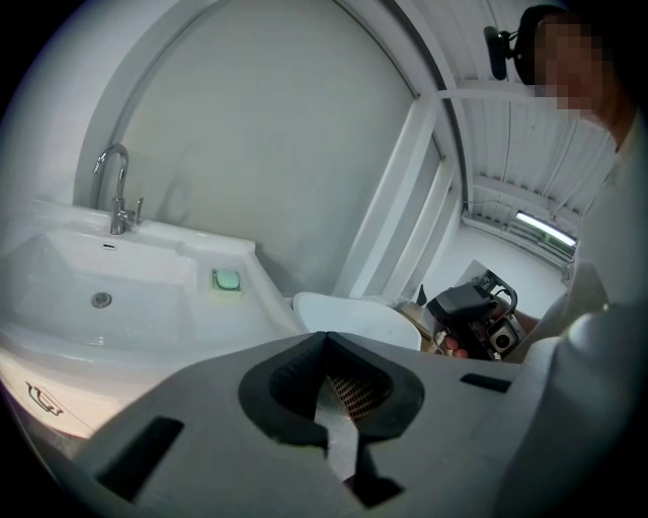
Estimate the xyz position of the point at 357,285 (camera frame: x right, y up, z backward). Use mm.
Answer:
(274, -219, -1221)

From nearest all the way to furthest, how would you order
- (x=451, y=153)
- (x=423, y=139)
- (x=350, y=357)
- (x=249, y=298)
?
1. (x=350, y=357)
2. (x=249, y=298)
3. (x=423, y=139)
4. (x=451, y=153)

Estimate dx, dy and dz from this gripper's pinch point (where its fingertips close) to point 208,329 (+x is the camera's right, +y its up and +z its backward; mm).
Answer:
(-221, -76, -116)

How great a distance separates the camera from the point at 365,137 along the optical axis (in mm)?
848

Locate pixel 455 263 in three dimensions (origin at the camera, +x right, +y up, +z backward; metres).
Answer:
(2.776, -0.096, -2.675)

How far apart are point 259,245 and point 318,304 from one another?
47.5cm

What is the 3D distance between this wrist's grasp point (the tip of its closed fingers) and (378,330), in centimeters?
138.8

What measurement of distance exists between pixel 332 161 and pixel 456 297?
91.7 cm

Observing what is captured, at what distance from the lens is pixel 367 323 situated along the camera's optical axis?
1.242 metres

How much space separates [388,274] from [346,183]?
133.9 centimetres

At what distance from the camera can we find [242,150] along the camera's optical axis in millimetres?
528

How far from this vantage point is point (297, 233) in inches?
34.15

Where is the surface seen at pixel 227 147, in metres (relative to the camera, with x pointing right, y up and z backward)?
(-0.401, 0.464, -0.487)

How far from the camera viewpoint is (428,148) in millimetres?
1356

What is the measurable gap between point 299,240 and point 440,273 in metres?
3.298

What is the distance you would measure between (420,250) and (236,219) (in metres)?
1.960

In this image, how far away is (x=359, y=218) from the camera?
1131mm

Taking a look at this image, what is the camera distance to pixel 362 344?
8.9 centimetres

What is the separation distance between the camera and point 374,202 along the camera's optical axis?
1.151 meters

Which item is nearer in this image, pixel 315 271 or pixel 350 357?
pixel 350 357

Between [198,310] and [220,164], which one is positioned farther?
[220,164]

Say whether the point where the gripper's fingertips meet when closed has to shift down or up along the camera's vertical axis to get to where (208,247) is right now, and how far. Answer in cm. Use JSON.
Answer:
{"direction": "up", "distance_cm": 9.7}

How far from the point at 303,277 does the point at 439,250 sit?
2.512 metres

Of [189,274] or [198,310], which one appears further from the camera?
[189,274]

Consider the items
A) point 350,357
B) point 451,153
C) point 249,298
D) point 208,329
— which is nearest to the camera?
point 350,357

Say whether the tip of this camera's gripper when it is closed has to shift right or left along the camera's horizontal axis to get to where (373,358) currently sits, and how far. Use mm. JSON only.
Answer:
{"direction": "right", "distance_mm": 18}

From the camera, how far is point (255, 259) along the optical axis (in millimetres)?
562
